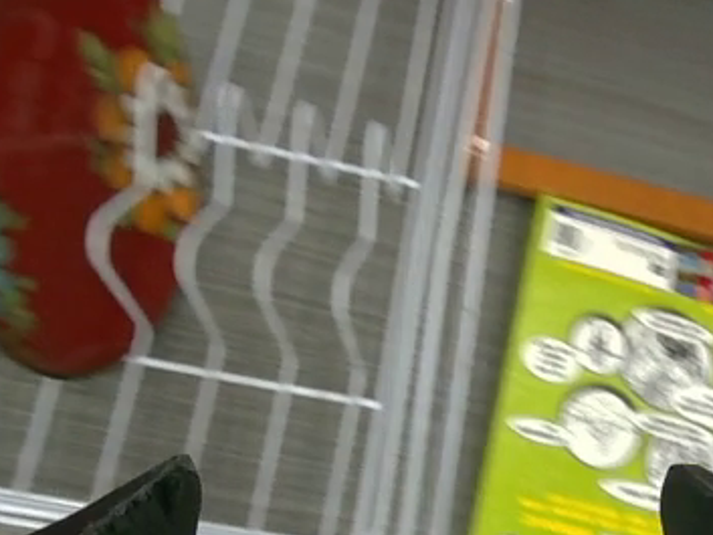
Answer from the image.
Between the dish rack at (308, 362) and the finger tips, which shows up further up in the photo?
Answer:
the dish rack at (308, 362)
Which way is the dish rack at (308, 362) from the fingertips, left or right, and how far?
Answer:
6.3 cm left
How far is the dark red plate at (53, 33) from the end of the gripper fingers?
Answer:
22.1 cm
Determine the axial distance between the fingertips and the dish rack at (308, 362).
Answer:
15.8 cm
